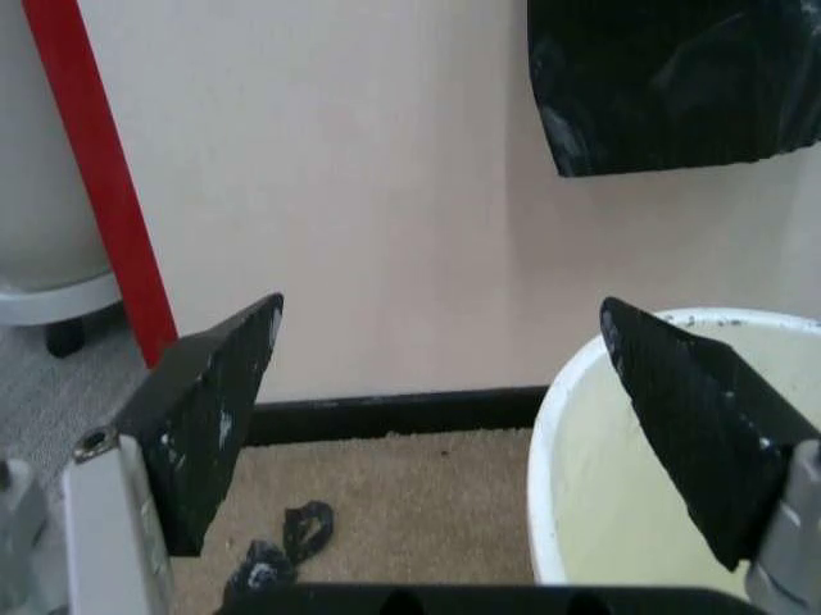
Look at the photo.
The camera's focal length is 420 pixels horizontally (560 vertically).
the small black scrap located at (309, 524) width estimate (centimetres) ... 6
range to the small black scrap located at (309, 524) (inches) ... 19
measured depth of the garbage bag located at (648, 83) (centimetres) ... 33
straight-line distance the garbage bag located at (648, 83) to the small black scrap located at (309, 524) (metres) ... 0.47
